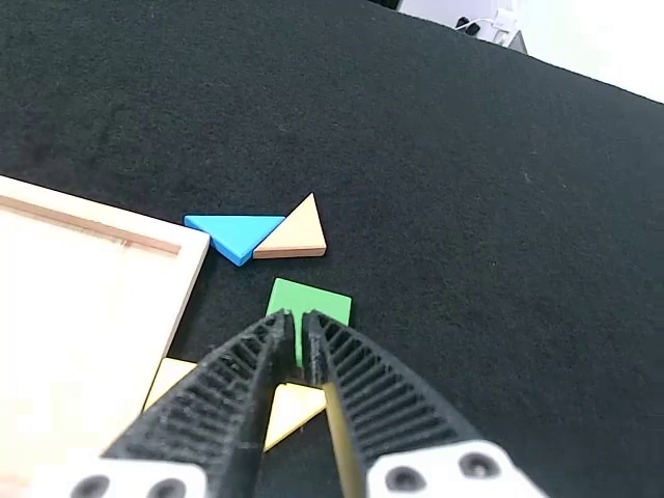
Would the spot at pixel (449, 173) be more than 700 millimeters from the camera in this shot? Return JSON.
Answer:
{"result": false}
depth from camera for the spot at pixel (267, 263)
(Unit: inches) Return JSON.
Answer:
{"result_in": 8}
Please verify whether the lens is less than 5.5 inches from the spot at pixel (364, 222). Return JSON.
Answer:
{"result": false}
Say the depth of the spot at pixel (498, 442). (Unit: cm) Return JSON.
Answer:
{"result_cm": 19}
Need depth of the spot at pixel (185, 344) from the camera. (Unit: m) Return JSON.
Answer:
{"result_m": 0.19}
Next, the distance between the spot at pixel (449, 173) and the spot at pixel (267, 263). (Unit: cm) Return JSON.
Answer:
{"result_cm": 12}
